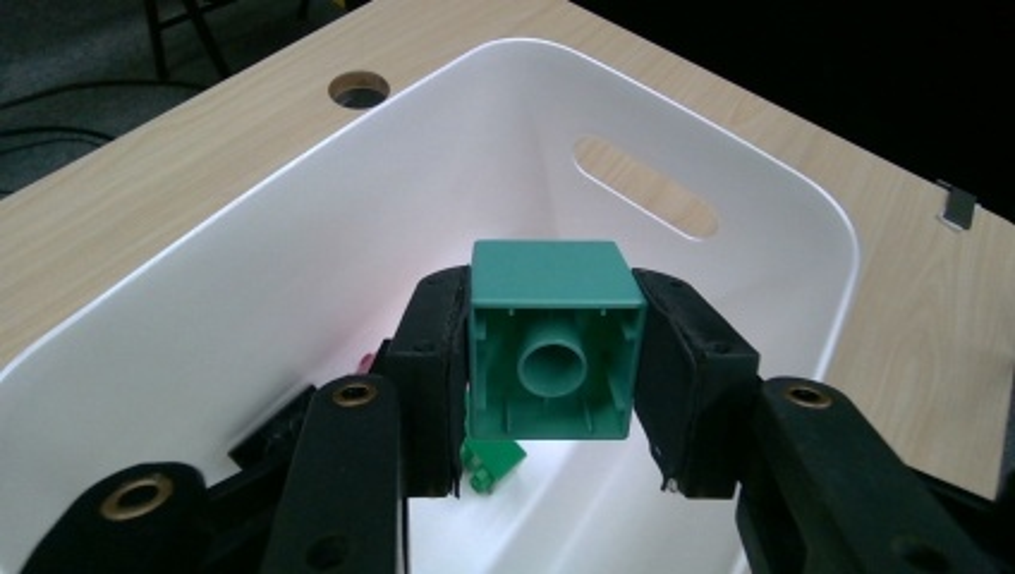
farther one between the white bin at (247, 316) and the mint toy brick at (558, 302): the white bin
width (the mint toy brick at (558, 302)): 3 cm
